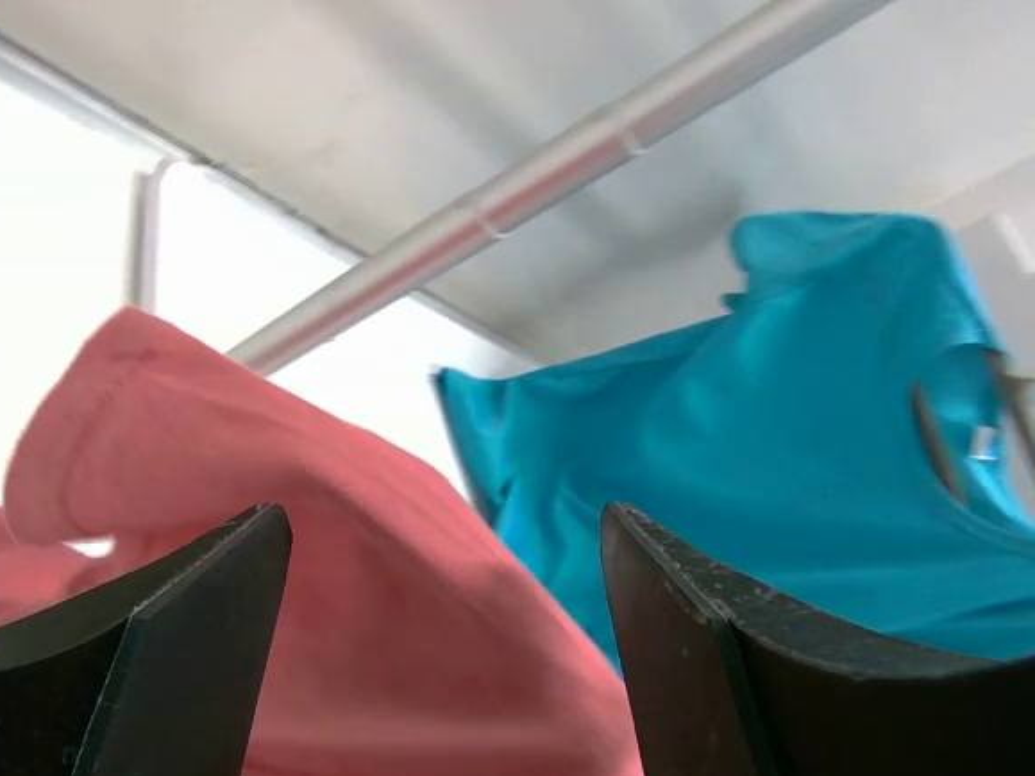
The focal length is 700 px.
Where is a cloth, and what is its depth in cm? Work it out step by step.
Location: (758, 430)
Endpoints: (455, 439), (971, 434)
Size in the image = √((971 − 455)² + (439 − 434)²) = 516 px
Physical size ≈ 42.2 cm
Depth = focal length × physical size ÷ size in the image = 700 × 42.2 ÷ 516 = 57.2 cm
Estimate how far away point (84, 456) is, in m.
0.178
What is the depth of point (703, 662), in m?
0.086
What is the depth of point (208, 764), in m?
0.104
